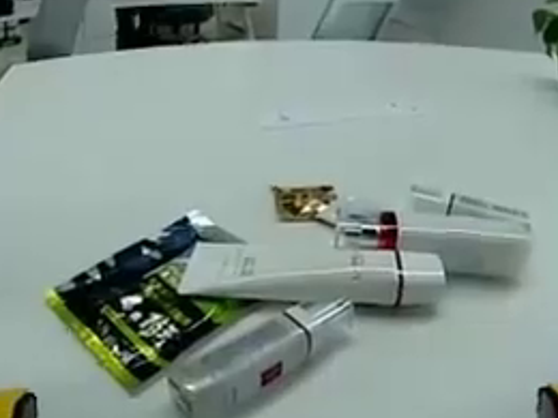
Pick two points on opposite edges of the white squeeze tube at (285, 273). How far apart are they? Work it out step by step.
Real size ≈ 19.0 cm
Edges: (186, 269), (445, 281)
Size in pixels = √((445 - 186)² + (281 - 269)²) = 259 px
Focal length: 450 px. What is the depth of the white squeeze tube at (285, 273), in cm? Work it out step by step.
Distance from the camera = focal length × real size / size in pixels = 450 × 19.0 / 259 = 33.0 cm
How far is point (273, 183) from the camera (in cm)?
47.9
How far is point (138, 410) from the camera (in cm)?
23.0
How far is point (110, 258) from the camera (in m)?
0.343
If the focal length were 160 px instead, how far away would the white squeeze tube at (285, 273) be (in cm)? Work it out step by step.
Distance from the camera = focal length × real size / size in pixels = 160 × 19.0 / 259 = 11.7 cm
